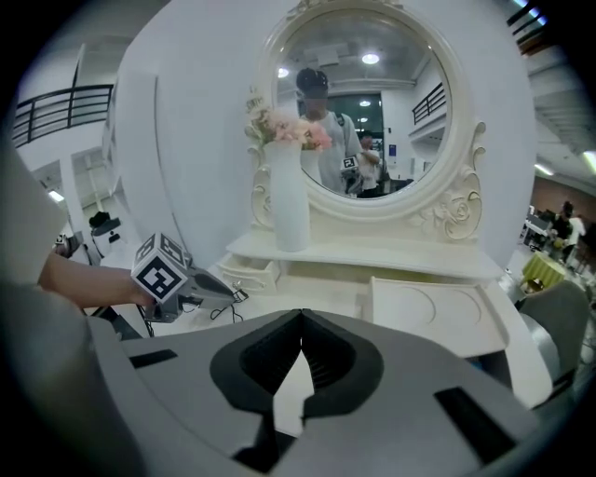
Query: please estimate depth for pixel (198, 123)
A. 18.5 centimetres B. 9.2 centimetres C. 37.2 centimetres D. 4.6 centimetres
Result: C. 37.2 centimetres
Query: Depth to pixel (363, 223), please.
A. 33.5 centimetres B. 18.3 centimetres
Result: A. 33.5 centimetres
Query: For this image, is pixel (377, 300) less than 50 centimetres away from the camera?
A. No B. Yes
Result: B. Yes
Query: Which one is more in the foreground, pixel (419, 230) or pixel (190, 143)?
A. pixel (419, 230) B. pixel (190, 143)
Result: A. pixel (419, 230)
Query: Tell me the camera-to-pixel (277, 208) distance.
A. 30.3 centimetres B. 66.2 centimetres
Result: A. 30.3 centimetres
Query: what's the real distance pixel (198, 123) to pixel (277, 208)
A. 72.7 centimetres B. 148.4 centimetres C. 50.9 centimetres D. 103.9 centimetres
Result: C. 50.9 centimetres
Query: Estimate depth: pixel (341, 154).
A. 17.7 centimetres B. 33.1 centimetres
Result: B. 33.1 centimetres
